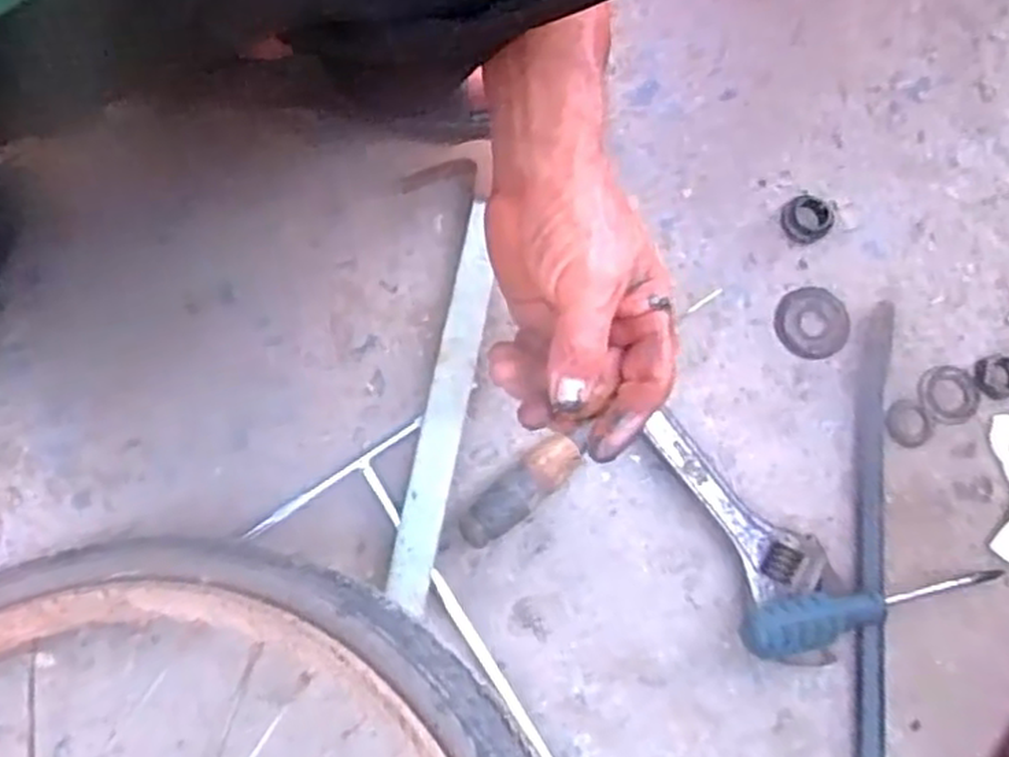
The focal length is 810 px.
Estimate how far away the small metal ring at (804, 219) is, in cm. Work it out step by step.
Endpoints: (778, 220), (836, 220)
Physical size ≈ 4.2 cm
Size in the image = 836 − 778 = 58 px
Depth = focal length × physical size / size in the image = 810 × 4.2 / 58 = 58.7 cm
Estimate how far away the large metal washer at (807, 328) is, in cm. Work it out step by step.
Endpoints: (773, 323), (850, 323)
Physical size ≈ 5.6 cm
Size in the image = 850 − 773 = 77 px
Depth = focal length × physical size / size in the image = 810 × 5.6 / 77 = 58.9 cm
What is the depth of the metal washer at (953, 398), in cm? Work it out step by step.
Endpoints: (917, 395), (980, 395)
Physical size ≈ 4.5 cm
Size in the image = 980 − 917 = 63 px
Depth = focal length × physical size / size in the image = 810 × 4.5 / 63 = 57.9 cm
